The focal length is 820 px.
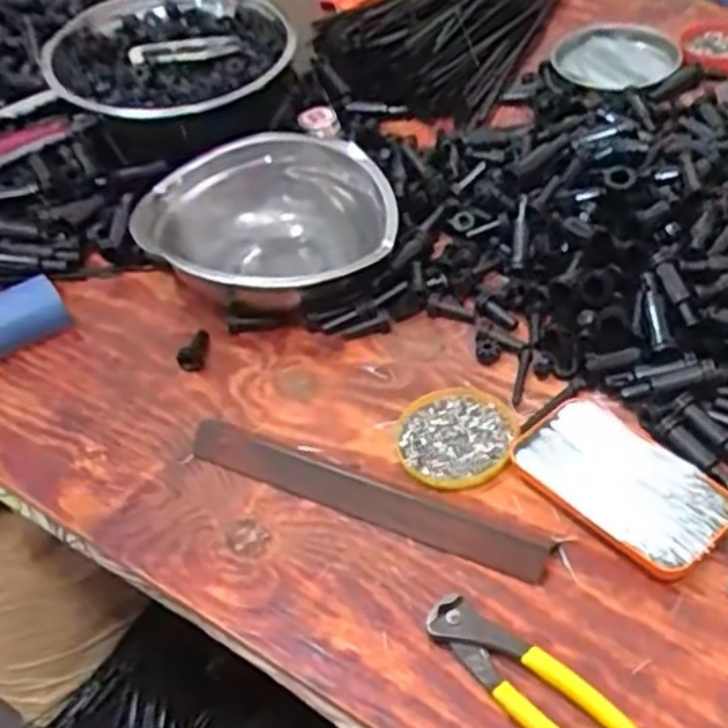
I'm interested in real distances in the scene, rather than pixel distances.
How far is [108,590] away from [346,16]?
77.7cm

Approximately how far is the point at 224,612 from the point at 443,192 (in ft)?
1.383

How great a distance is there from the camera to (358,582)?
0.513 m

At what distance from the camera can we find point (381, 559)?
52.1 centimetres

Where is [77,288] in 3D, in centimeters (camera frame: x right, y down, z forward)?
(-23.7, -5.7, 76.5)

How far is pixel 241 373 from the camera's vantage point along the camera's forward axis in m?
0.669

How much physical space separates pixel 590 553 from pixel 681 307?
0.205 m

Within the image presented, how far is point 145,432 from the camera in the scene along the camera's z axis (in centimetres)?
63.4

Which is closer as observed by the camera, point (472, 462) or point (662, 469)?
point (662, 469)

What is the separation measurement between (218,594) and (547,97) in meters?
0.620

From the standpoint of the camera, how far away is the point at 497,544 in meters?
0.513

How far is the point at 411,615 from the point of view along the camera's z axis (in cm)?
48.6

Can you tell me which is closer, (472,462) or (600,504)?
(600,504)

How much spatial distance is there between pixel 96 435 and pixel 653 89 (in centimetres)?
64.1

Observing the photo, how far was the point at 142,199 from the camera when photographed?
2.582 ft

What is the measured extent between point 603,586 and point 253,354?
0.340m

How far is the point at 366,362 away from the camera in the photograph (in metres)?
0.653

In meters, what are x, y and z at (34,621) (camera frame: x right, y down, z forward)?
(-0.445, 0.359, 1.161)

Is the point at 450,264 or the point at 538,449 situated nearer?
the point at 538,449

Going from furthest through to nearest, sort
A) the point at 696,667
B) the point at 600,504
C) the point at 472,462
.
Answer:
the point at 472,462 > the point at 600,504 > the point at 696,667

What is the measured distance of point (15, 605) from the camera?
45.04 inches

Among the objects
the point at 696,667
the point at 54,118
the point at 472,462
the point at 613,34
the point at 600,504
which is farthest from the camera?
the point at 613,34

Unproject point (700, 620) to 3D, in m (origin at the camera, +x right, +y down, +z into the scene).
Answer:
(0.199, 0.152, 0.448)
